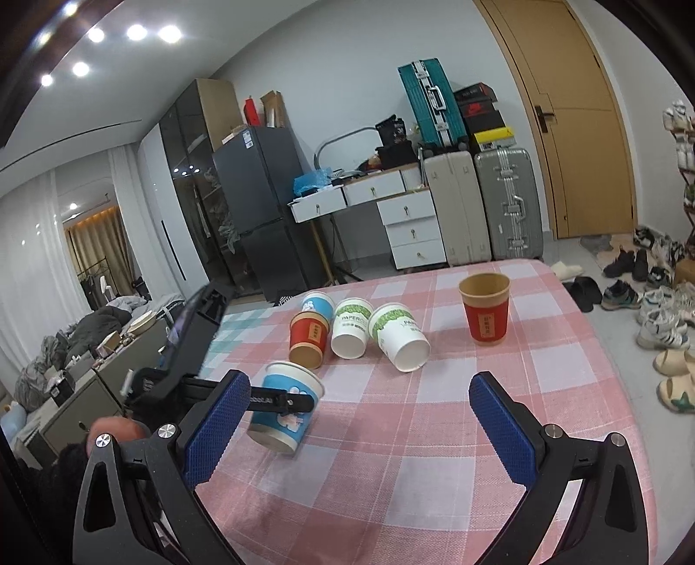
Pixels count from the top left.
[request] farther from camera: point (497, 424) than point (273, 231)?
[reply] nope
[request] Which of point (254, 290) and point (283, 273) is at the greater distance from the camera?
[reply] point (254, 290)
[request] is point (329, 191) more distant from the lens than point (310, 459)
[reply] yep
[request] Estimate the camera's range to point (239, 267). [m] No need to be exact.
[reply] 2.4 m
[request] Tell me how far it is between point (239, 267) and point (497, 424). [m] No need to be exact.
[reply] 2.7 m
